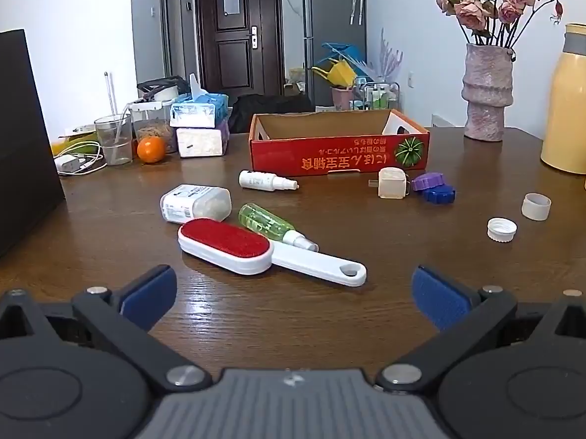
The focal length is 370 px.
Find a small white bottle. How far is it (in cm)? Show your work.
Pixel: (268, 182)
Edge pixels: (239, 179), (298, 185)
Apparent size = sqrt((298 - 239)**2 + (185 - 179)**2) = 59 px
Physical size ~ 10.0 cm
Depth = focal length * physical size / apparent size = 370 * 10.0 / 59 = 62.7 cm
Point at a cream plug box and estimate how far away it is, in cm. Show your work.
Pixel: (393, 183)
Edge pixels: (392, 167), (392, 199)
Apparent size = 199 - 167 = 32 px
Physical size ~ 5.1 cm
Depth = focal length * physical size / apparent size = 370 * 5.1 / 32 = 59.0 cm
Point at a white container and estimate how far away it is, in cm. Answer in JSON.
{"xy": [196, 202], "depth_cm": 47.8}
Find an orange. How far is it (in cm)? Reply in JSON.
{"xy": [151, 150], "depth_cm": 74.6}
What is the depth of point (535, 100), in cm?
96.4
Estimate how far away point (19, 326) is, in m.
0.071
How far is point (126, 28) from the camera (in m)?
2.600
